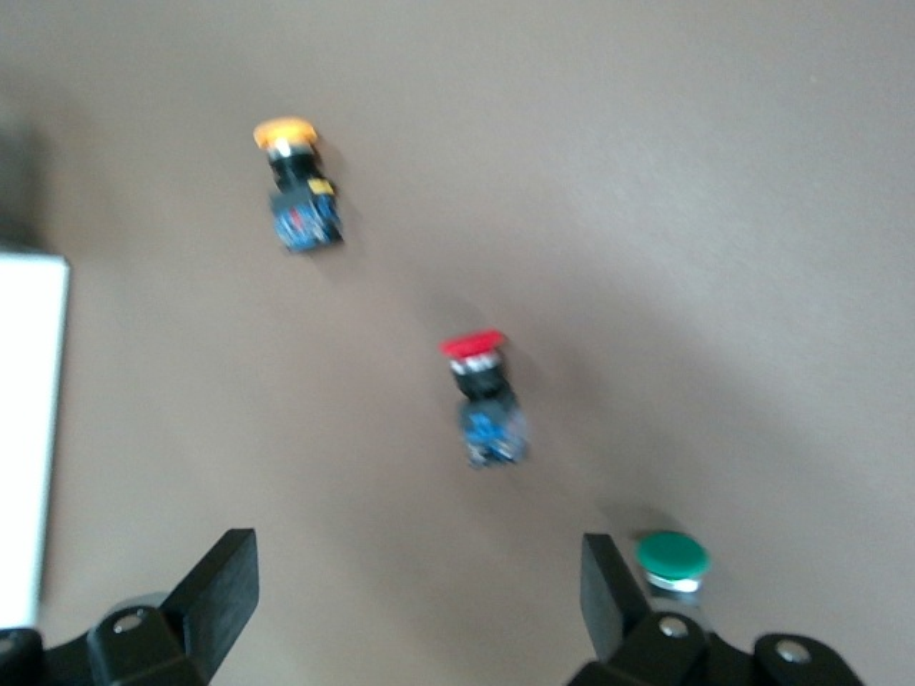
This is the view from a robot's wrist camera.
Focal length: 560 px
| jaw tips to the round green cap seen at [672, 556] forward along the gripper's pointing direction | 14.2 cm |
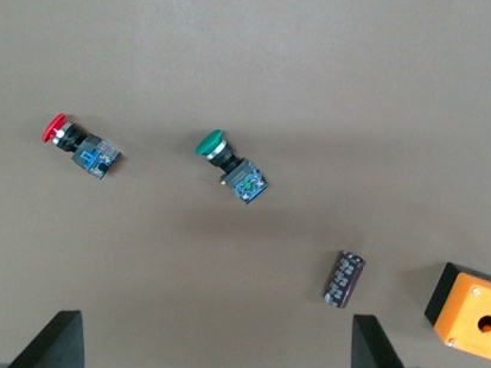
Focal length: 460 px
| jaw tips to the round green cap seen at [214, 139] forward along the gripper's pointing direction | 34.8 cm |
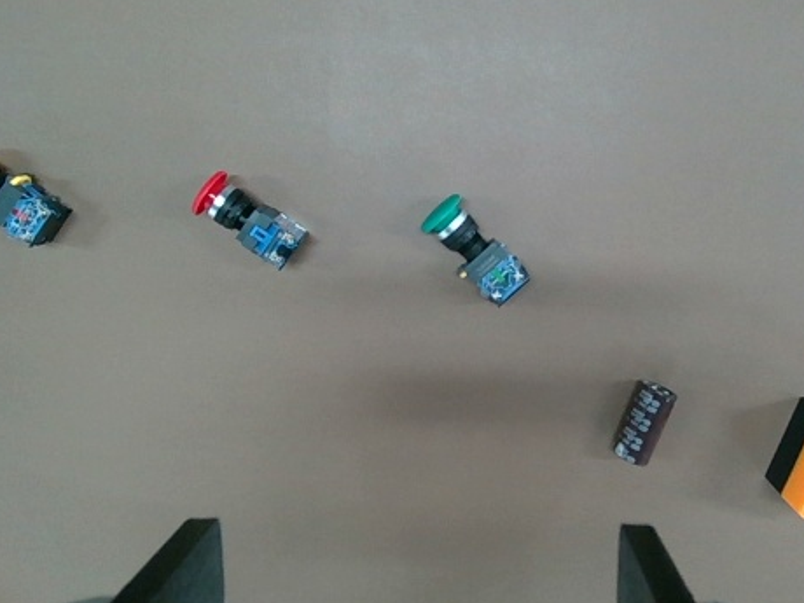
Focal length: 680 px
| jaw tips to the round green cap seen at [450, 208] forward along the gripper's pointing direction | 34.2 cm |
